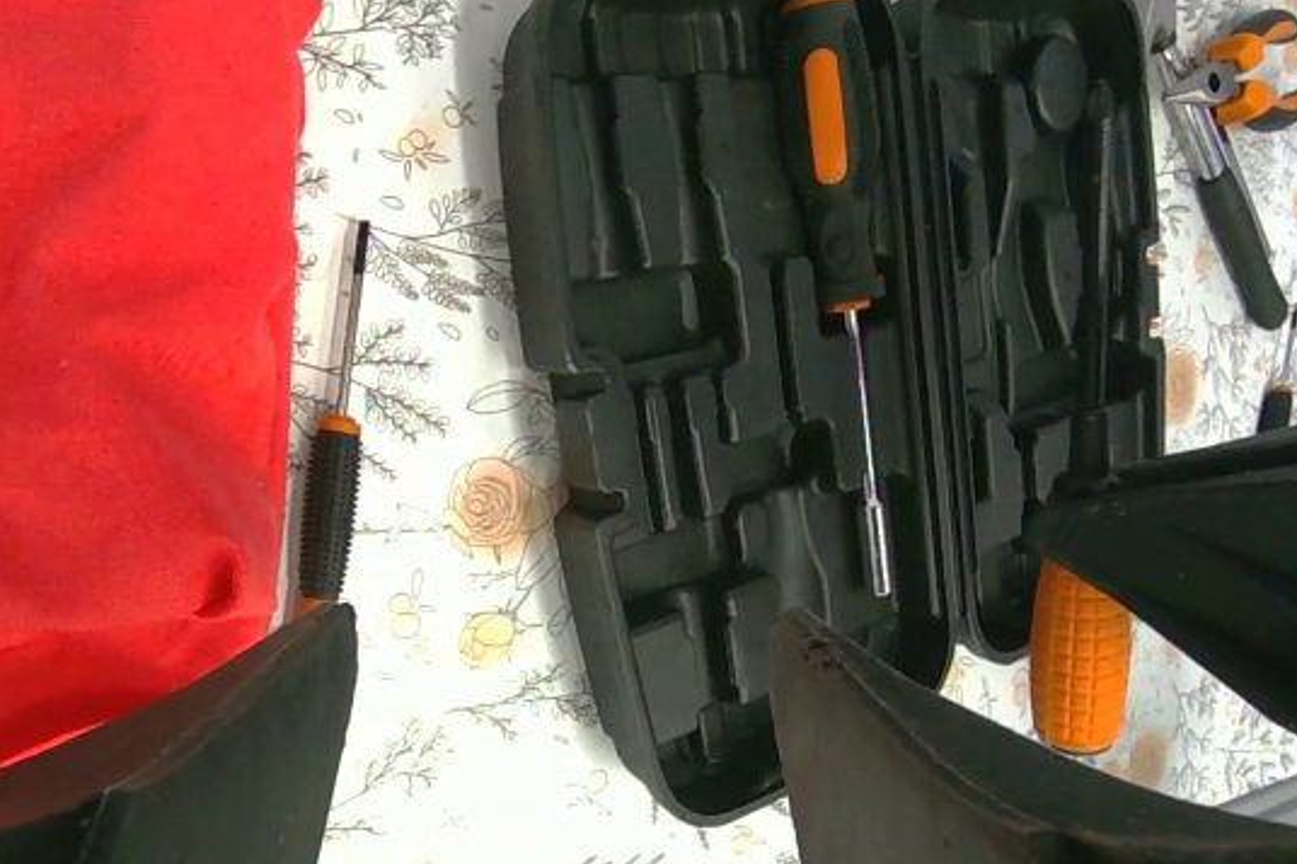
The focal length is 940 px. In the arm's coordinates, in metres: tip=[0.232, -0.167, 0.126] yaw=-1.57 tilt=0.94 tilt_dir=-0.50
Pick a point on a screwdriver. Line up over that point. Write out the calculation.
Screwdriver: pixel (826, 71)
Spot straight below the gripper: (336, 551)
Error right in the picture ~ 0.145 m
Error up in the picture ~ 0.139 m
Picture right, in the arm's axes = (cos(yaw), sin(yaw)) = (cos(-1.57), sin(-1.57)) = (0.001, -1.000)
Picture up, in the arm's axes = (-sin(yaw), cos(yaw)) = (1.000, 0.001)
Move = error right * picture right + error up * picture up = 0.145 * (0.001, -1.000) + 0.139 * (1.000, 0.001) = (0.139, -0.145) m
New position = tip + move = (0.232, -0.167) + (0.139, -0.145) = (0.371, -0.312) m
Distance to move = sqrt(0.139**2 + (-0.145)**2) = 0.201 m
Lined up before moving (within 0.02 m)? 0.201 >= 0.02, so no
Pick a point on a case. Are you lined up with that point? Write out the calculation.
Case: pixel (702, 381)
Spot straight below the gripper: (336, 551)
Error right in the picture ~ 0.106 m
Error up in the picture ~ 0.045 m
Picture right, in the arm's axes = (cos(yaw), sin(yaw)) = (cos(-1.57), sin(-1.57)) = (0.001, -1.000)
Picture up, in the arm's axes = (-sin(yaw), cos(yaw)) = (1.000, 0.001)
Move = error right * picture right + error up * picture up = 0.106 * (0.001, -1.000) + 0.045 * (1.000, 0.001) = (0.045, -0.106) m
New position = tip + move = (0.232, -0.167) + (0.045, -0.106) = (0.277, -0.273) m
Distance to move = sqrt(0.045**2 + (-0.106)**2) = 0.115 m
Lined up (within 0.02 m)? 0.115 >= 0.02, so no
